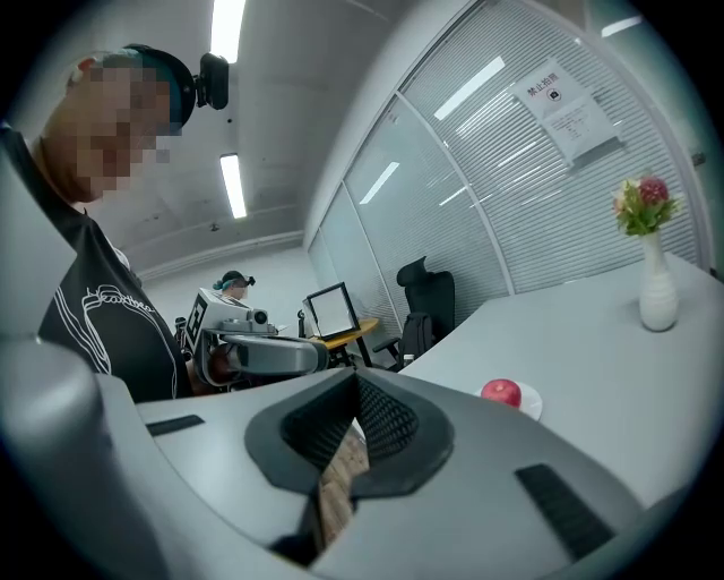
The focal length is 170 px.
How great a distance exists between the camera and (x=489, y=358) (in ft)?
1.375

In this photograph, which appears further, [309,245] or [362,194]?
[309,245]

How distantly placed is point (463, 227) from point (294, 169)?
10.662ft

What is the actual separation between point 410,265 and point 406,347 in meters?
0.597

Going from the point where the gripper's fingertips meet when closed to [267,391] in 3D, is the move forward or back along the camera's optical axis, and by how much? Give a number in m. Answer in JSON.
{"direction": "back", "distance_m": 0.034}

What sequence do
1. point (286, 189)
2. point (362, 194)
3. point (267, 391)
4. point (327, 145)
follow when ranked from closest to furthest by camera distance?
point (267, 391), point (362, 194), point (327, 145), point (286, 189)

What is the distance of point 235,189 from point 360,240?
1848 mm

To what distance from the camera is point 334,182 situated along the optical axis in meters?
2.045

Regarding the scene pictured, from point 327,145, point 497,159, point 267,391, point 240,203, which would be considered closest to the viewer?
point 267,391

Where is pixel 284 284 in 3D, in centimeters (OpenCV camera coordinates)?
(-170.9, -3.6, 363.3)

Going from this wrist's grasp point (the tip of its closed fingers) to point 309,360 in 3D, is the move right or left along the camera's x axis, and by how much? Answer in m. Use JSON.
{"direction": "left", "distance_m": 0.042}

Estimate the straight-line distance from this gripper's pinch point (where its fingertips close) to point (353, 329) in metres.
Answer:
1.480

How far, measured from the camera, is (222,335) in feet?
0.522

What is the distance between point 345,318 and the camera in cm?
156.0

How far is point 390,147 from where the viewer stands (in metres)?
1.196

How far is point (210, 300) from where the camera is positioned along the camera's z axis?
157 mm

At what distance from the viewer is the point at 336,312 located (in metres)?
1.582

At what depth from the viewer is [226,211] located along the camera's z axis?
2.927 metres

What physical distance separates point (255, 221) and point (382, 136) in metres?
3.496

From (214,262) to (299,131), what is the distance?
321.9 centimetres

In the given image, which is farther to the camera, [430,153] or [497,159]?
[430,153]

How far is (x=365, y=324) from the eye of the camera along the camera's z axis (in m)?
1.812

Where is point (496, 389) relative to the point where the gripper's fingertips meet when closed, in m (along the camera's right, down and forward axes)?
(0.255, 0.135, 0.130)

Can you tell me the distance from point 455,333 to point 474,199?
0.772 metres

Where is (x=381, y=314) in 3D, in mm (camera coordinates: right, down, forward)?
(250, 333, 2018)

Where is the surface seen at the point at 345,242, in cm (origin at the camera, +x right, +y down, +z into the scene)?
(-20.8, -59.3, 227.9)
